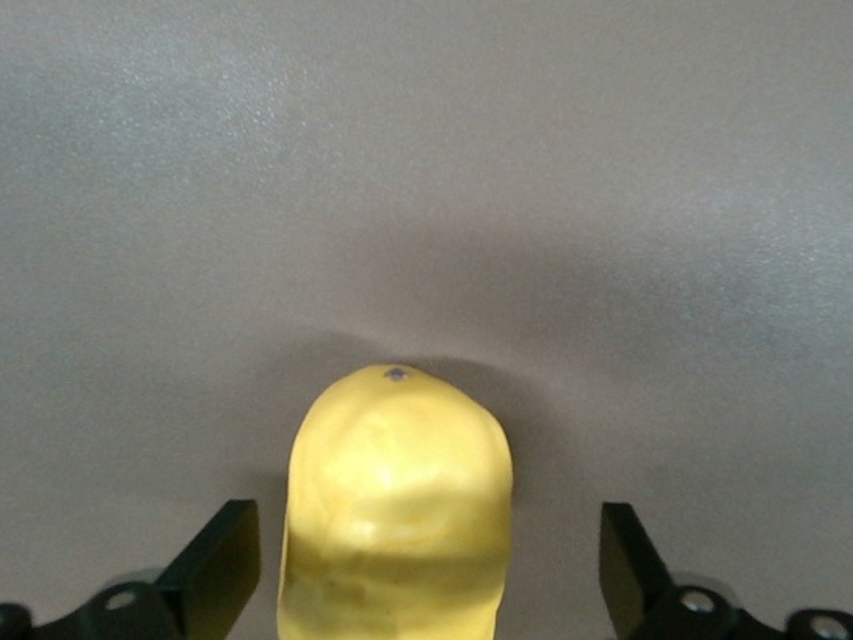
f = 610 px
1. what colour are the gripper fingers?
black
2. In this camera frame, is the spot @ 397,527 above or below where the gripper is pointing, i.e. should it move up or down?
Up.
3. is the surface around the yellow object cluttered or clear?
clear
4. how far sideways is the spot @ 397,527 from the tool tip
Left 4 mm.
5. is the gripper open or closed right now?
The gripper is open, with its fingers spread apart.
